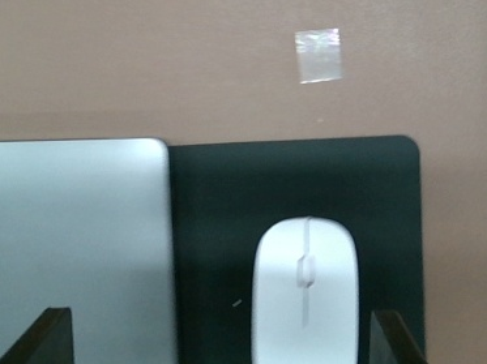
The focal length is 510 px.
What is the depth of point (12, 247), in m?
0.30
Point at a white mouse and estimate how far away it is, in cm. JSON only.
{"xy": [304, 313], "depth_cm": 29.0}
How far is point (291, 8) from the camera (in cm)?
29.5
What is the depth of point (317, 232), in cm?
29.3
